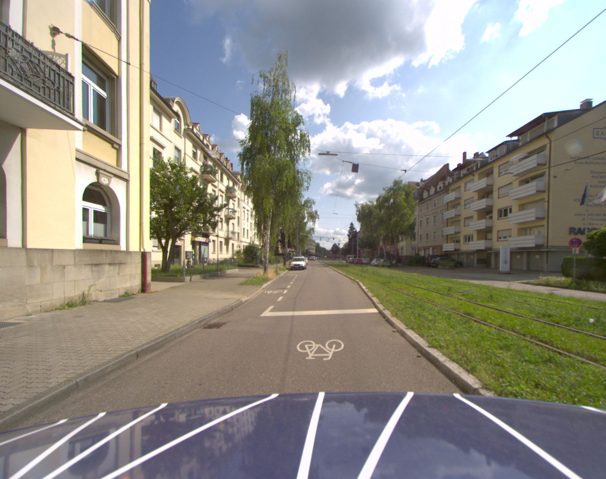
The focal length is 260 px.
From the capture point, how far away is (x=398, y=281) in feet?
52.3

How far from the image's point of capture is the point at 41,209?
22.2 ft

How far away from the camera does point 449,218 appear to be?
4513 cm

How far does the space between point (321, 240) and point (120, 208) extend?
51776mm

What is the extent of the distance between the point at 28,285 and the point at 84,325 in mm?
1527

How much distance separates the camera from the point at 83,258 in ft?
25.4

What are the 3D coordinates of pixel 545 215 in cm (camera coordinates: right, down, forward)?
(2545, -252, 2581)

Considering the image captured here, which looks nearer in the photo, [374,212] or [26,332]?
[26,332]

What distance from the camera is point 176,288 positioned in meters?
12.6

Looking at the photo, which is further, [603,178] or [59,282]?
[603,178]

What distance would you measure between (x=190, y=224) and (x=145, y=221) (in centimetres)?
466

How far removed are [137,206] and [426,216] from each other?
182 feet

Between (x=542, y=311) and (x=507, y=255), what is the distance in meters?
22.4

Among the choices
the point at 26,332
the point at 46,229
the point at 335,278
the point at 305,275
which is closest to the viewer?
the point at 26,332

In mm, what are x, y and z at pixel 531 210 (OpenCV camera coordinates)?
(24493, -3103, 26523)

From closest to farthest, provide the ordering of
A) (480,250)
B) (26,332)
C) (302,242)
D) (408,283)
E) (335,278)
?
(26,332) < (408,283) < (335,278) < (480,250) < (302,242)

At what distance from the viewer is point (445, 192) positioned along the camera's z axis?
47421mm

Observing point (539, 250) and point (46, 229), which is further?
point (539, 250)

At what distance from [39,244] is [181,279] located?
24.4 feet

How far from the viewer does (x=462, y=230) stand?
4109 cm

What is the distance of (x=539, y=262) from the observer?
2650 cm

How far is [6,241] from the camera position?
607cm

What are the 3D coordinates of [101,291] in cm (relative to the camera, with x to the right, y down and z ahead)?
(-601, 159, 829)
